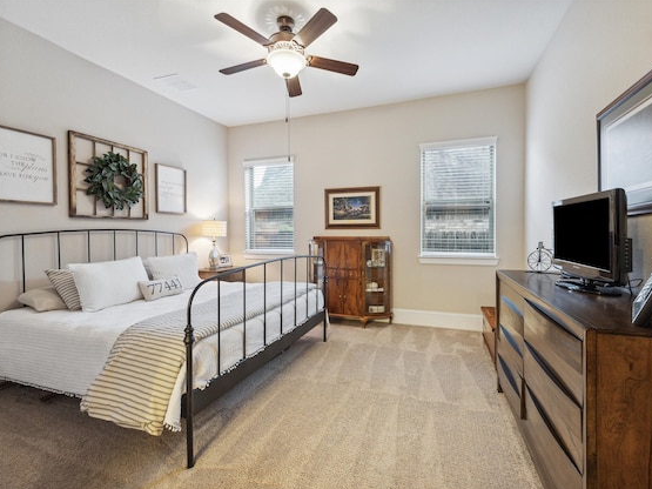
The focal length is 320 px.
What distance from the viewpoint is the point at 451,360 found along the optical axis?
299 cm

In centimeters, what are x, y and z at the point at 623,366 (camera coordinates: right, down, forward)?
(87, 36, 92)

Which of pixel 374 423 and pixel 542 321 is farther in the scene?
pixel 374 423

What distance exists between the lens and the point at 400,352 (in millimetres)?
3209

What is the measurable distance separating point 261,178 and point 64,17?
2772 mm

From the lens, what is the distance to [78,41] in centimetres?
282

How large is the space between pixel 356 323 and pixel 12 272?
3.44m

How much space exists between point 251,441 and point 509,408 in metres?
1.72

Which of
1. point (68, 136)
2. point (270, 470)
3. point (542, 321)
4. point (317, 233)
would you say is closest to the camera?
point (542, 321)

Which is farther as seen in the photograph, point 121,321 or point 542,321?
point 121,321

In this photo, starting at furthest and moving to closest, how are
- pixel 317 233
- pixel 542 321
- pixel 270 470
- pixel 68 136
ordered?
pixel 317 233, pixel 68 136, pixel 270 470, pixel 542 321

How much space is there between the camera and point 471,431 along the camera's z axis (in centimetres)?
193

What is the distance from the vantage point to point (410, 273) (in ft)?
13.6

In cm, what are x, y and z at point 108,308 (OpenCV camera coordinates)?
(-170, 50, 253)

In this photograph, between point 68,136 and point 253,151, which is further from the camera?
point 253,151

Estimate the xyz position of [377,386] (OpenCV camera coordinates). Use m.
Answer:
(0.41, 1.12, 2.52)

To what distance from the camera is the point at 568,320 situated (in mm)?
1101

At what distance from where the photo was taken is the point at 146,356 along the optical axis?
173 cm

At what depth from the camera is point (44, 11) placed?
2439 millimetres

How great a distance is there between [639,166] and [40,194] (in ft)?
13.6

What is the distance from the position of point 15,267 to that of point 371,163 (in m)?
3.77

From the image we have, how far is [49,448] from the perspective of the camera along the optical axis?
1.83 meters

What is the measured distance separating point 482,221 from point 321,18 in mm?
2916
